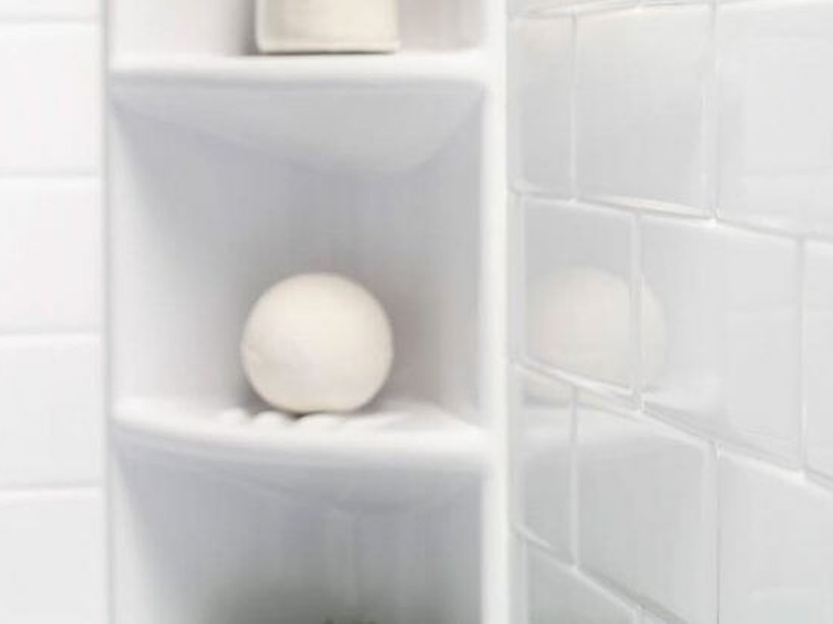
The actual distance between the round white bath bomb seen at (315, 344) and the white shelf panel seen at (311, 104) is close to 0.12 m.
Weighing the spot at pixel (585, 168) against the spot at pixel (89, 73) for camera distance, the nearer is the spot at pixel (585, 168).
The camera is separated from the round white bath bomb seen at (315, 344) by 1.51 m.
The camera's distance to the white shelf panel seen at (311, 104) comes out to 1.51 m.
Measured point to point, the spot at pixel (89, 73) and the spot at pixel (506, 25) are 0.27 m apart.
